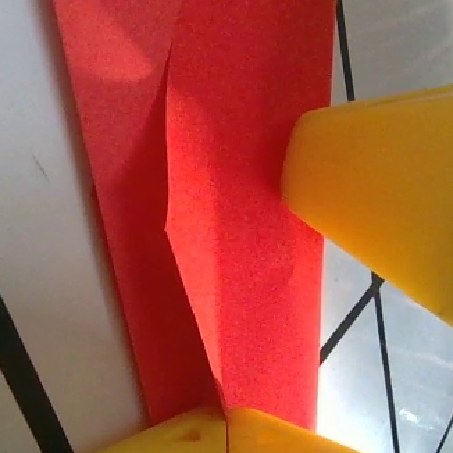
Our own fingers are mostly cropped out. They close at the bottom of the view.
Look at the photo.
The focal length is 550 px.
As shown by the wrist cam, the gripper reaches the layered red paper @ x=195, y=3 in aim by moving up.
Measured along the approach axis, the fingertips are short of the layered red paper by 2 centimeters.
